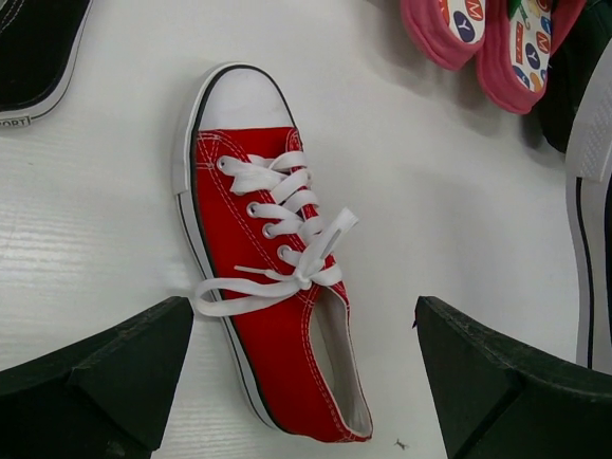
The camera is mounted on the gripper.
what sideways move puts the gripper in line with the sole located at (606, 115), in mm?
Estimate: 157mm to the right.
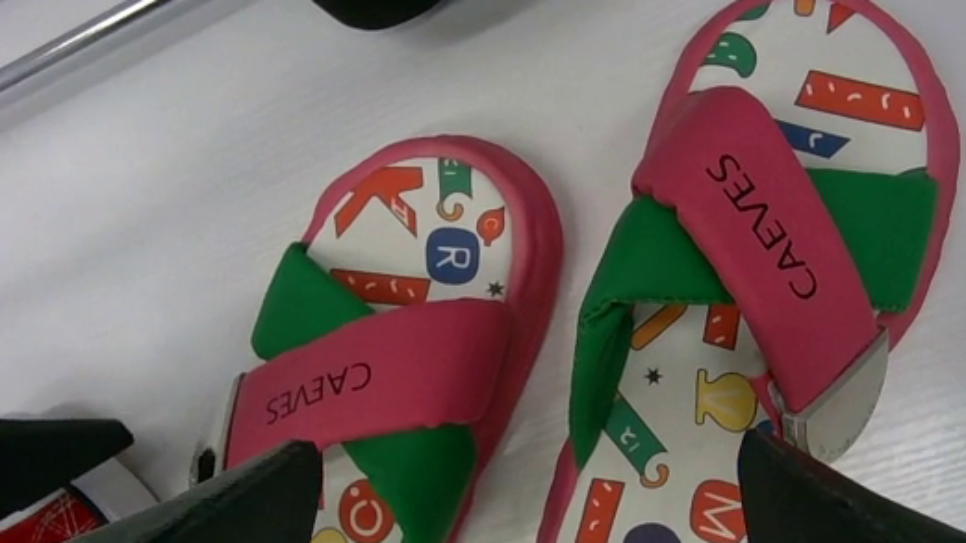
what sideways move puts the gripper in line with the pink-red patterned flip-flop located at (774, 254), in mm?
Estimate: 67mm to the right.
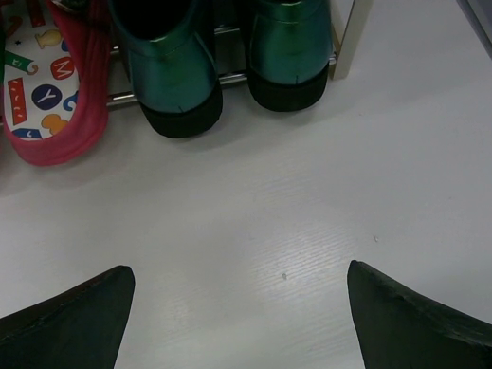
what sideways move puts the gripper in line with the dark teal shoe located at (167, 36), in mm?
Estimate: 49mm to the left.
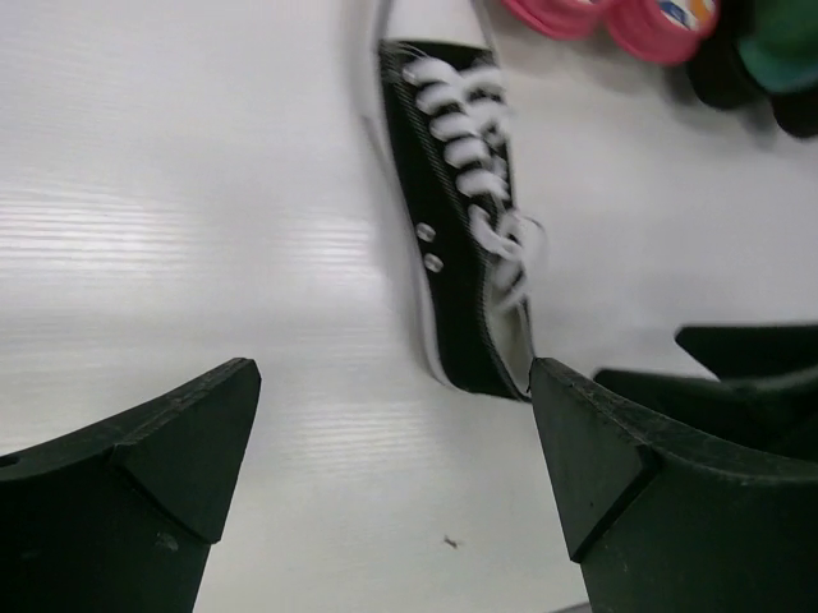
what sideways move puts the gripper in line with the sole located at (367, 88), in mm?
Estimate: 21mm to the left.
